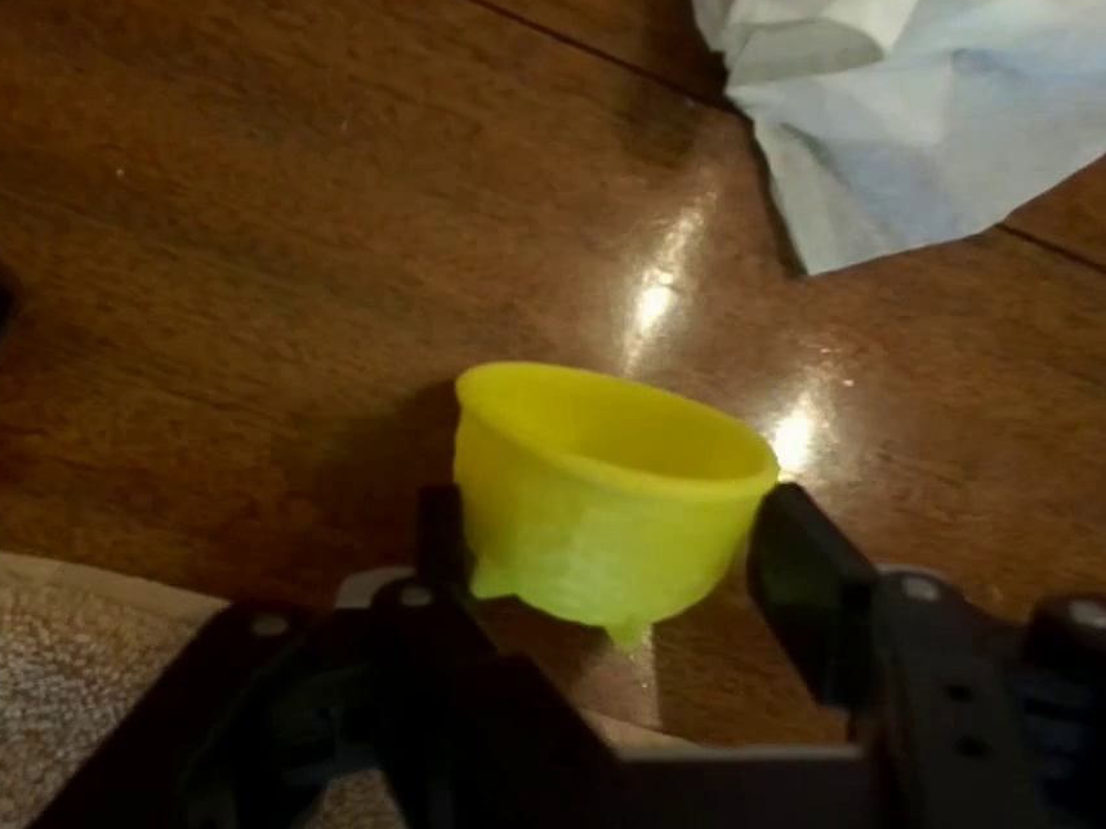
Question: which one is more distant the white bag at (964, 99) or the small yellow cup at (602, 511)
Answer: The white bag.

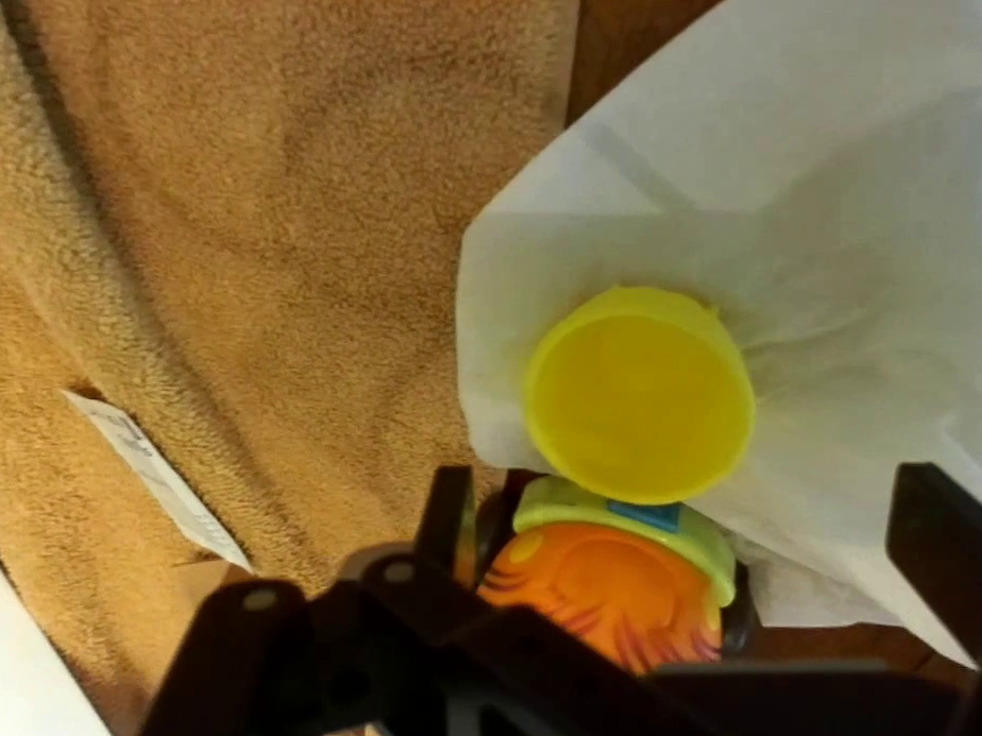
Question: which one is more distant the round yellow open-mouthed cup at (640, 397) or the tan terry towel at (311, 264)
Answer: The tan terry towel.

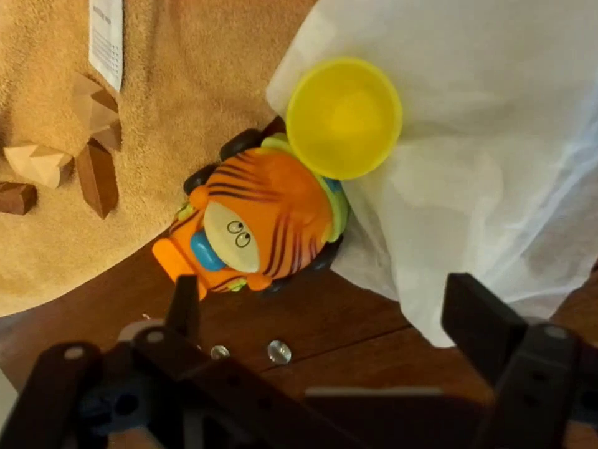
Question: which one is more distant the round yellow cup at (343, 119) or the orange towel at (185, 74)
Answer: The orange towel.

